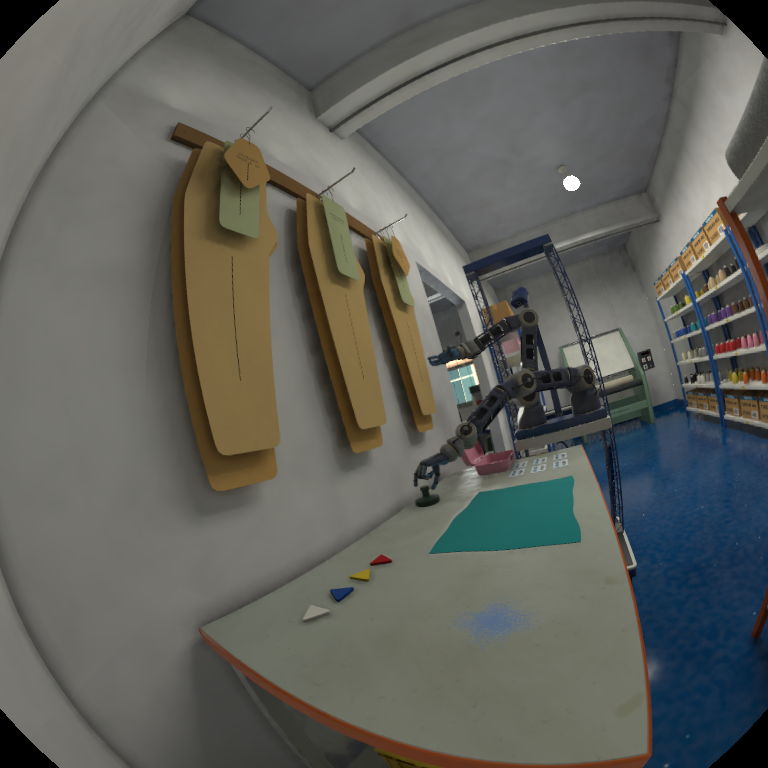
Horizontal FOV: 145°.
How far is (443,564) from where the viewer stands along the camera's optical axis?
1.577 ft

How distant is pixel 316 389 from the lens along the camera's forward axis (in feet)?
2.58

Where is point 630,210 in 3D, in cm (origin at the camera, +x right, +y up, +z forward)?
(345.9, 243.4, 274.7)

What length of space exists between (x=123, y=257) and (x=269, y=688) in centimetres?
73.4

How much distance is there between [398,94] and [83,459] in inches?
80.44

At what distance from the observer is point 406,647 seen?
27.0cm

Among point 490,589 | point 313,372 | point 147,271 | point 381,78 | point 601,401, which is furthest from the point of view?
point 601,401

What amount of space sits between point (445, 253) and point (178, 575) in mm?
3001

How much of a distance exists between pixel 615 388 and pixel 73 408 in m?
5.59

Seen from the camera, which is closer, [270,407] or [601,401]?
[270,407]

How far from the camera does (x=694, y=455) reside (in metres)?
1.81

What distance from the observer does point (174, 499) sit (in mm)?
402

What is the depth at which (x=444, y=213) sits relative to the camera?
307.5cm

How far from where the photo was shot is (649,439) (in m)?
2.94

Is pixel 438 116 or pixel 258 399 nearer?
pixel 258 399

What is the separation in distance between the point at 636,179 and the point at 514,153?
2.12 meters

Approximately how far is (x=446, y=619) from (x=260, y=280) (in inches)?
28.46

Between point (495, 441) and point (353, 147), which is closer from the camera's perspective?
point (353, 147)

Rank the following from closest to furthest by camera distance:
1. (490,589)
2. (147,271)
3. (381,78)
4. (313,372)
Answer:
(490,589) < (147,271) < (313,372) < (381,78)

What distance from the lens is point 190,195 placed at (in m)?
0.48

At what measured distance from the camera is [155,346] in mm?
441

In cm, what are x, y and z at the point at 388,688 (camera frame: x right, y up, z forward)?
(0.5, -31.6, 20.1)

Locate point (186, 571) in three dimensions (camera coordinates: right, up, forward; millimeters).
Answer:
(-336, -319, 369)
